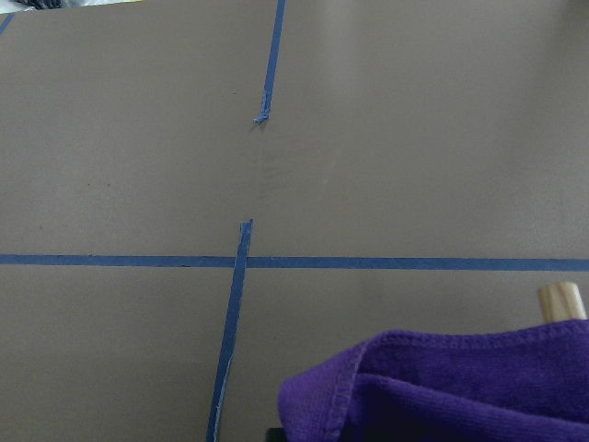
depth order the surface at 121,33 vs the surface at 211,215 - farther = The surface at 121,33.
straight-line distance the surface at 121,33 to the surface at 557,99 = 514 millimetres.
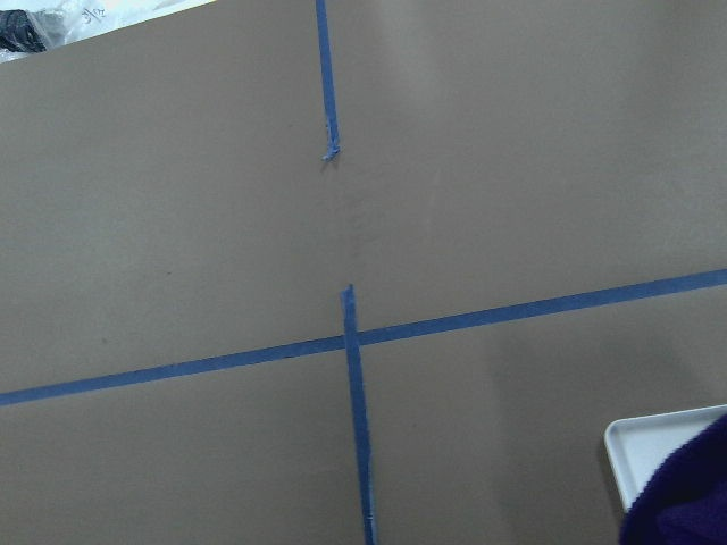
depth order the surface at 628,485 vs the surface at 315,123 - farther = The surface at 315,123.
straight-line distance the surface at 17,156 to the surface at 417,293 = 440 millimetres.
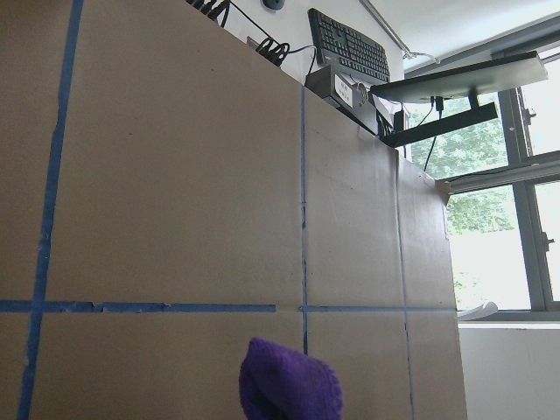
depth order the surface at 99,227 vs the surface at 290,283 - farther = The surface at 290,283.
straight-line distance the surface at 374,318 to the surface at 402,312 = 141 millimetres.
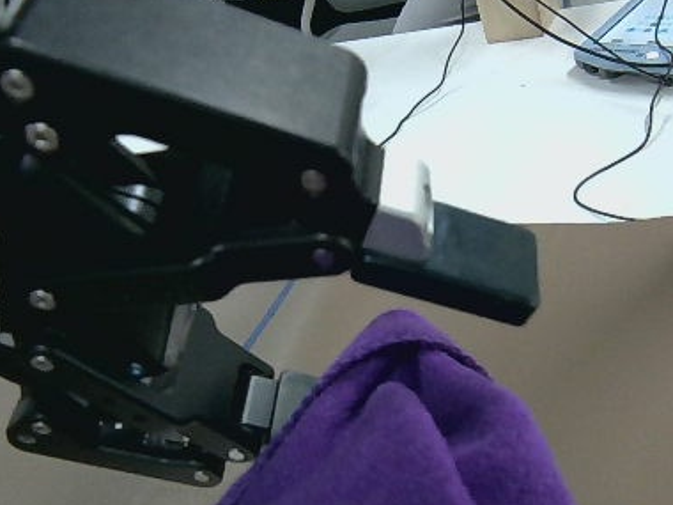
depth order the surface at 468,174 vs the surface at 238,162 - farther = The surface at 468,174.
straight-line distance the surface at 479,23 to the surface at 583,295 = 853 millimetres.
